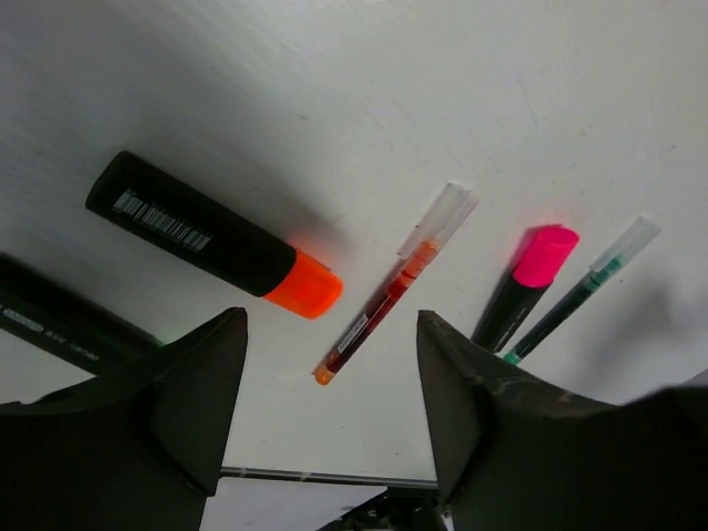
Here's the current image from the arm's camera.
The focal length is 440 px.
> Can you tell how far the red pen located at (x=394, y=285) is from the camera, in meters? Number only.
0.221
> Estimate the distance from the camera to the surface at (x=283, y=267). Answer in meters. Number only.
0.174
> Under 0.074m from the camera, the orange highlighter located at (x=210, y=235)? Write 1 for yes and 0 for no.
0
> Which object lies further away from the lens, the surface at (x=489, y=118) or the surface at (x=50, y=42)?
surface at (x=489, y=118)
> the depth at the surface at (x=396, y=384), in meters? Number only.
0.308
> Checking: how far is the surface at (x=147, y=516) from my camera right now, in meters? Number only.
0.081
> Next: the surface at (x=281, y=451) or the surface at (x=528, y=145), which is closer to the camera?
surface at (x=528, y=145)
